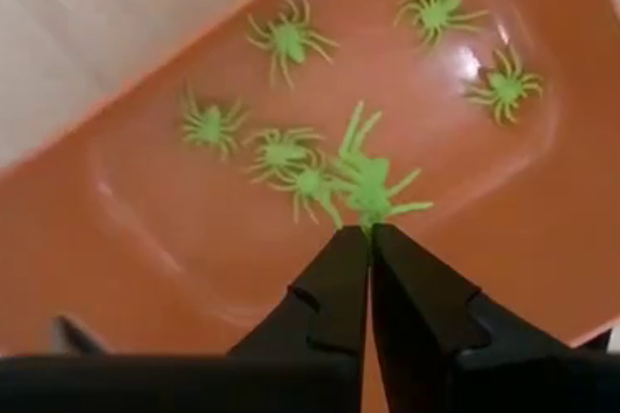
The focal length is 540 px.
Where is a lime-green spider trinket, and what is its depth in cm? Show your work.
Position in the image: (506, 85)
Endpoints: (490, 108), (522, 66)
Size in pixels = sqrt((522 - 490)**2 + (108 - 66)**2) = 53 px
Actual size ~ 2.0 cm
Depth = focal length * actual size / size in pixels = 540 * 2.0 / 53 = 20.4 cm
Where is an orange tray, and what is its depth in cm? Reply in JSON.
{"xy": [124, 235], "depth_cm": 22.7}
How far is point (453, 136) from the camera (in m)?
0.224
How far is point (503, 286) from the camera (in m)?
0.205
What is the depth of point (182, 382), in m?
0.036
